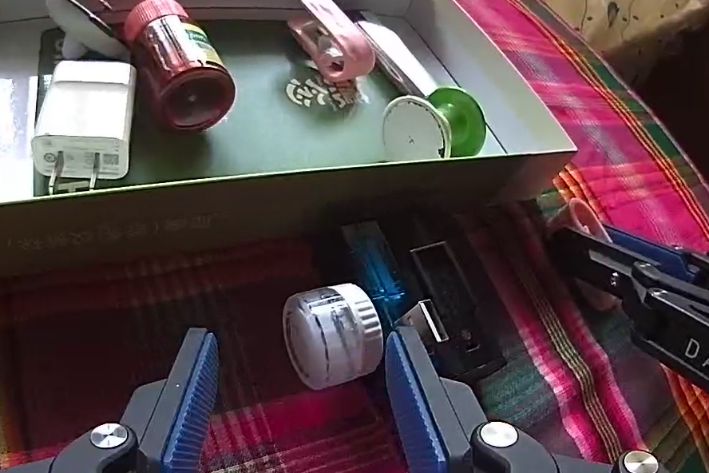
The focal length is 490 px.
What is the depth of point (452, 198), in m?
0.183
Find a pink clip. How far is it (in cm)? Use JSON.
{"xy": [332, 47], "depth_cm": 22.6}
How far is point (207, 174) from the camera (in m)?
0.172
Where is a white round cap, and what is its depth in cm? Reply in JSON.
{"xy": [336, 335], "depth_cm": 12.3}
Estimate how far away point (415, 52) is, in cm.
26.5
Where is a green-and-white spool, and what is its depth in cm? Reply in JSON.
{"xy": [436, 127], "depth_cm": 17.6}
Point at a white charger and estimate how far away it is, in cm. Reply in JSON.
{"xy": [85, 127], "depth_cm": 14.5}
